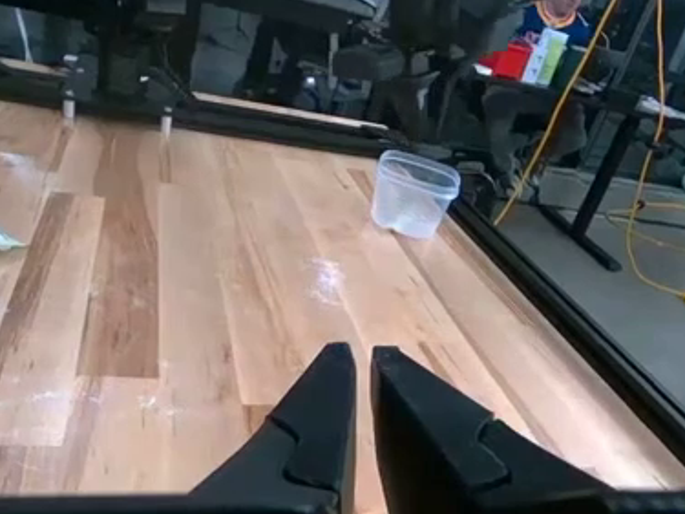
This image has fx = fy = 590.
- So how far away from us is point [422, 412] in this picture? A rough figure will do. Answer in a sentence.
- I'd say 3 inches.
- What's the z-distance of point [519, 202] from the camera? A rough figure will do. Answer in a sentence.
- Point [519, 202] sits about 153 inches away.
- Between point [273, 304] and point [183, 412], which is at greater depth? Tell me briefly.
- point [273, 304]
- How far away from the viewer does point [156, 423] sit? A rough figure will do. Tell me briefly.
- About 12 inches from the camera.
